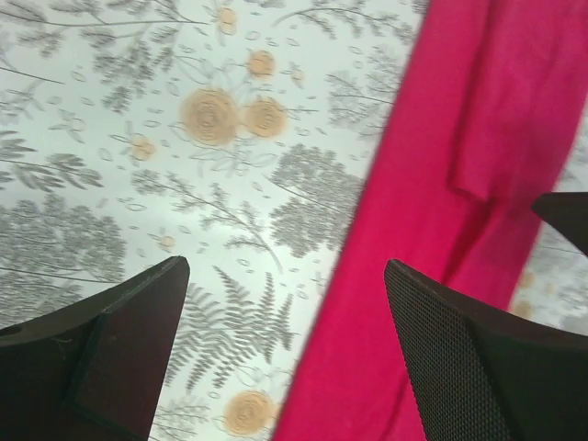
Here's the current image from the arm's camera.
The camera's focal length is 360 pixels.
Which has the larger distance to the camera, point (x=390, y=25) or point (x=16, y=164)? Return JSON.
=> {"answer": "point (x=390, y=25)"}
Which has the larger distance to the camera, point (x=250, y=19) or point (x=399, y=224)? Return JSON.
=> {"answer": "point (x=399, y=224)"}
Which has the larger distance to the camera, point (x=38, y=208) or point (x=315, y=410)? Return JSON.
=> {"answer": "point (x=315, y=410)"}
Compute the depth of point (x=571, y=237) in camera coordinates. Measure in cm. Return JSON.
=> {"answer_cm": 29.5}
Between point (x=250, y=19) and point (x=16, y=164), how far is it (cm)? Return JSON.
=> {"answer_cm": 18.1}
How much distance lies between point (x=399, y=224) and point (x=38, y=208), point to point (cm)? Return JSON.
=> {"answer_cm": 27.3}
